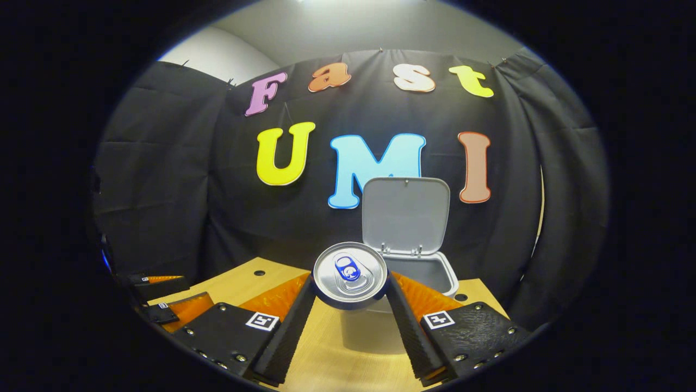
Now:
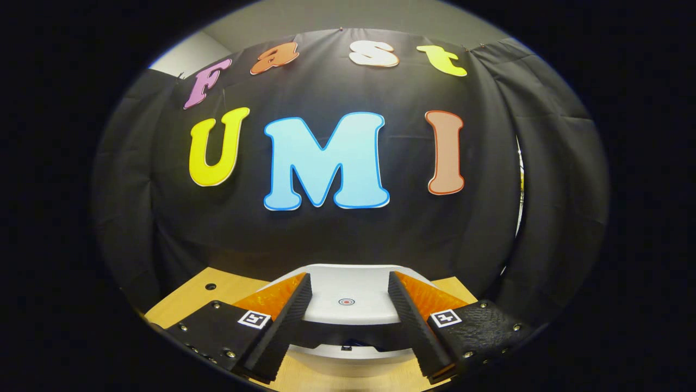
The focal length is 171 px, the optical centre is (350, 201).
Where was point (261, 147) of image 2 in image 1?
[326, 156]
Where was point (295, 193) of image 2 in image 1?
[354, 195]
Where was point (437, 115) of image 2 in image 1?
[468, 135]
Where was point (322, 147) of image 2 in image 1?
[377, 161]
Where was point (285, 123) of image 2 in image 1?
[348, 139]
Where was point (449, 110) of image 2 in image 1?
[478, 131]
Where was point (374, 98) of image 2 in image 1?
[417, 121]
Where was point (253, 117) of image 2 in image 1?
[318, 131]
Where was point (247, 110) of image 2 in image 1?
[313, 125]
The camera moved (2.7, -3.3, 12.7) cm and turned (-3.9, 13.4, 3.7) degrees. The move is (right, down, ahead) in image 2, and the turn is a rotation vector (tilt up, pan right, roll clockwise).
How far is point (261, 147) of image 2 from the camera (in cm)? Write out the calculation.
Match in image 1: (326, 156)
Lens distortion: too large to triangulate
Depth by eye ≈ 44.5 cm
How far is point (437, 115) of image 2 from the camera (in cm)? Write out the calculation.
Match in image 1: (468, 135)
Lens distortion: too large to triangulate
Depth by eye ≈ 42.6 cm
